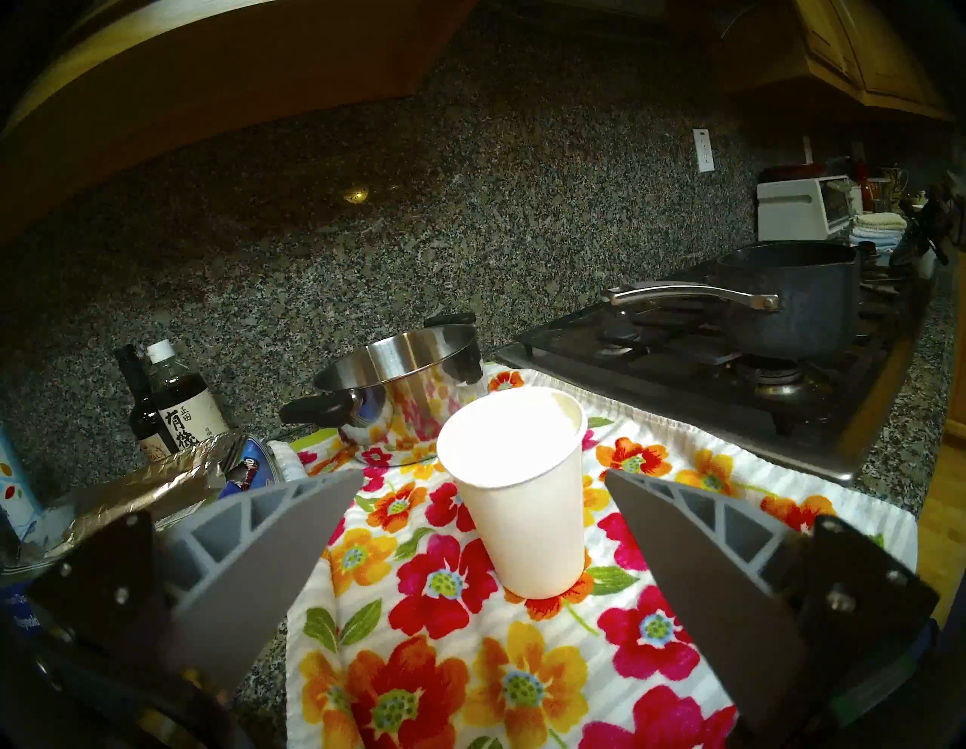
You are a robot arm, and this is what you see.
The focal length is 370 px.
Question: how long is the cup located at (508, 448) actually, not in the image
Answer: About 4.9 in, I think.

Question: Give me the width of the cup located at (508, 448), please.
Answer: The cup located at (508, 448): about 2.6 in.

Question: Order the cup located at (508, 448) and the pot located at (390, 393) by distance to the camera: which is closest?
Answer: It looks like the cup is nearer.

